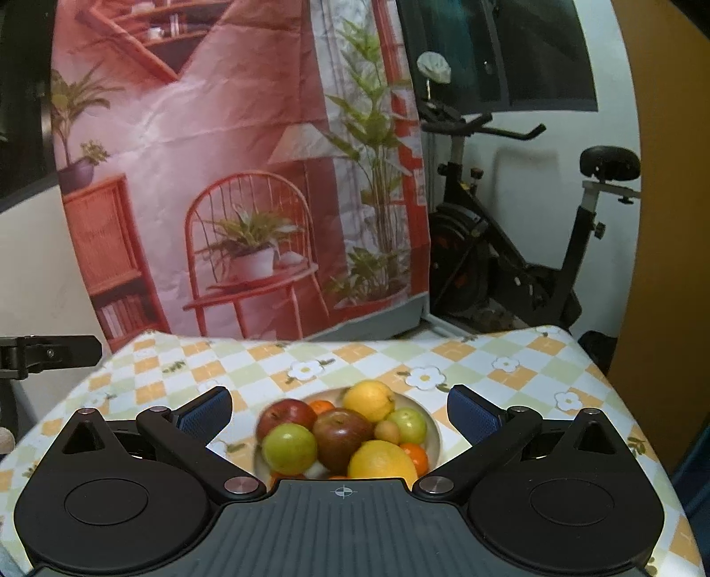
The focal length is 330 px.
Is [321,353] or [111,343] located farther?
[111,343]

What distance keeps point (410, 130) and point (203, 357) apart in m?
1.07

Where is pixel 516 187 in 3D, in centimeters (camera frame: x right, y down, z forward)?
(76.3, -53.5, 122.0)

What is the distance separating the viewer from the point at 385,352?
514 mm

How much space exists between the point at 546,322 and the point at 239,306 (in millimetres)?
1051

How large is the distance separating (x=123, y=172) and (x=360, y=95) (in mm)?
799

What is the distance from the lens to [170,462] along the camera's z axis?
65 mm

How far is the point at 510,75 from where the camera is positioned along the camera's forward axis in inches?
42.54

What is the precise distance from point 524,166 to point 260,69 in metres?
1.08

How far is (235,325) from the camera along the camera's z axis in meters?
1.02

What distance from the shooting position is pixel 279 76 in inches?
32.43

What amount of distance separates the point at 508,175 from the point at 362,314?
2.924ft

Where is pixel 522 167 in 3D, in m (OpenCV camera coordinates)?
(0.770, -0.605, 1.156)

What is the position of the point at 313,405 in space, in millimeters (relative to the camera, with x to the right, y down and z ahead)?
(-31, 111, 377)

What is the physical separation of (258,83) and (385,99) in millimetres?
467

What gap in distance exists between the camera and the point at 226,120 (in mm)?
802

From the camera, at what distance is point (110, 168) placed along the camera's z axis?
681 millimetres

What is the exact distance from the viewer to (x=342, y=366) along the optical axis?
1.622ft

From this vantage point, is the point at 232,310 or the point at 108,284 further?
the point at 232,310

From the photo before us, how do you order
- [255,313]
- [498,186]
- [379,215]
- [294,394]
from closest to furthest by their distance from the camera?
[294,394] → [255,313] → [379,215] → [498,186]

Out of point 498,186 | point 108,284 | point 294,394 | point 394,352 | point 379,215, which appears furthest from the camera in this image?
point 498,186

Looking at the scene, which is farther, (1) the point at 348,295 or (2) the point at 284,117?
(1) the point at 348,295

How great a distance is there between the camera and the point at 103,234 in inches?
28.63
